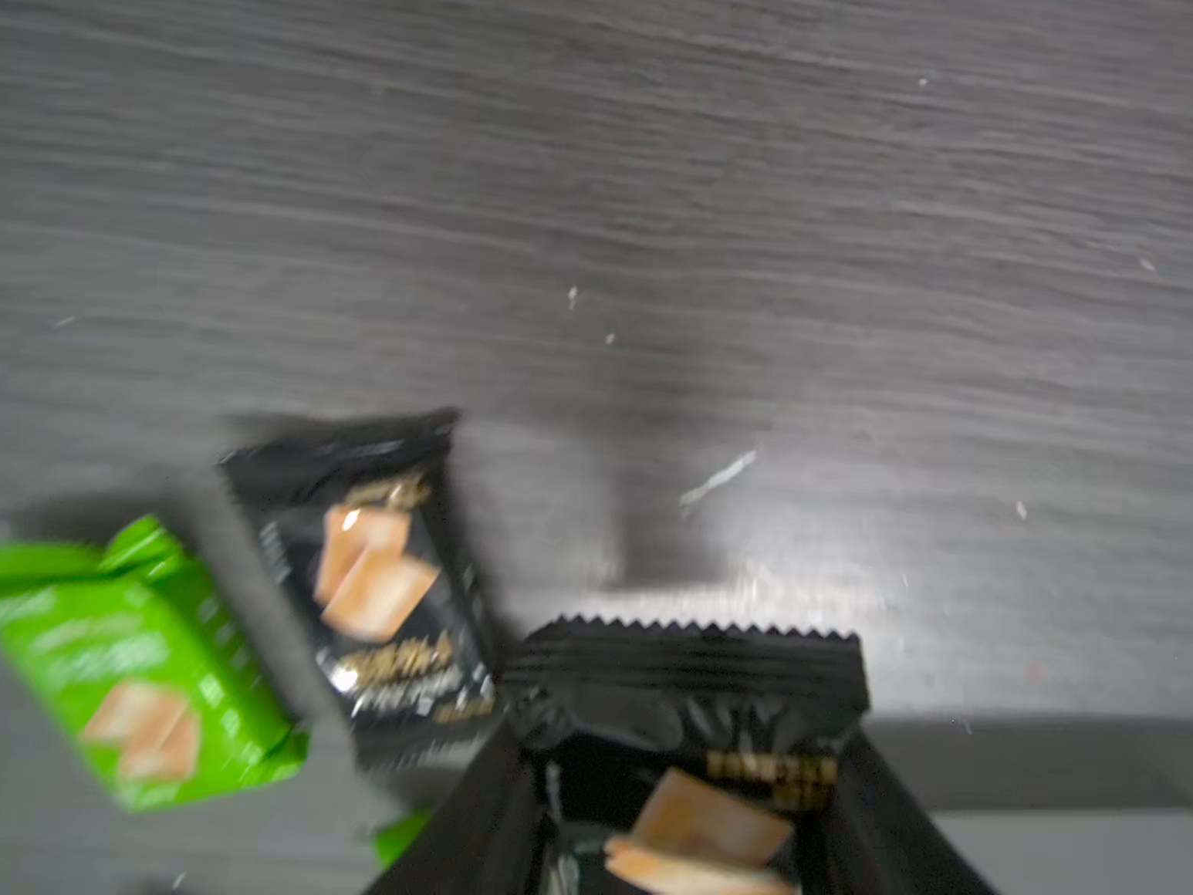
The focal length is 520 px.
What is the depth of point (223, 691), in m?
0.137
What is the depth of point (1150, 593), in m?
0.146
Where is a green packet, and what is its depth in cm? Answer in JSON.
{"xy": [115, 629], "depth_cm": 12.8}
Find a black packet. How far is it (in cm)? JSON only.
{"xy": [377, 584], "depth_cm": 12.5}
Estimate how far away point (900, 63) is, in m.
0.108
